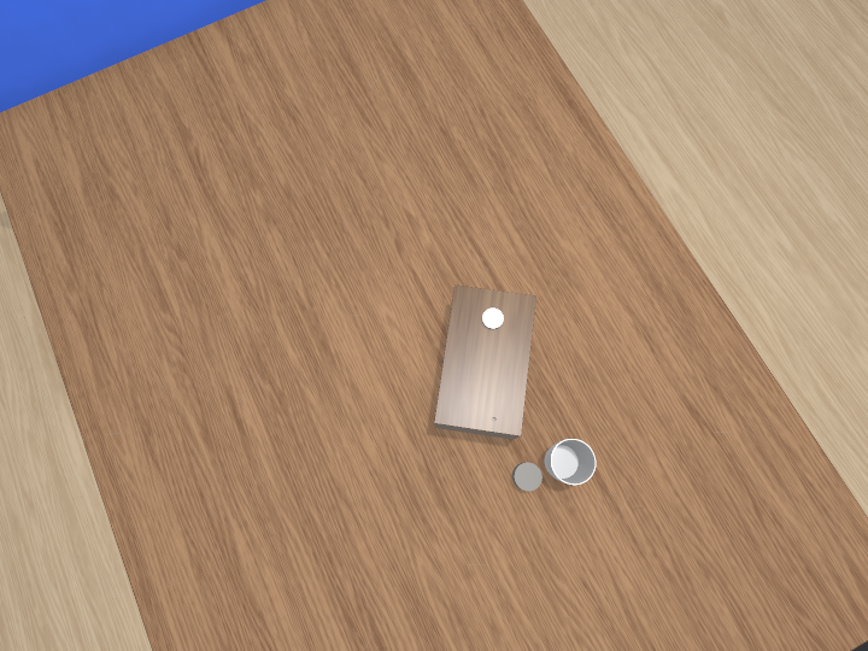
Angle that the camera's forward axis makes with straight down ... 14 deg
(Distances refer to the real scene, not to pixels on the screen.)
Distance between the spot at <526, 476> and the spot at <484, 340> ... 16.9 cm
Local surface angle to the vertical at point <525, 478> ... 90 deg
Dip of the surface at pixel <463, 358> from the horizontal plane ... 0 deg
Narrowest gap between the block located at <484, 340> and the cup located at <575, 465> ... 3.9 cm
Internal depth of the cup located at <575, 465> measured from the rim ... 6.2 cm
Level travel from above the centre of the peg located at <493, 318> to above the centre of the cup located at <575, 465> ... 18.0 cm
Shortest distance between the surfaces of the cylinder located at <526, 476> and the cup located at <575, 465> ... 0.8 cm
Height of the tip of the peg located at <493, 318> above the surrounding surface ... 0.6 cm
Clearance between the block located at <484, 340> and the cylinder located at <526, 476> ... 2.9 cm
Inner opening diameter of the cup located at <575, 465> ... 4.7 cm
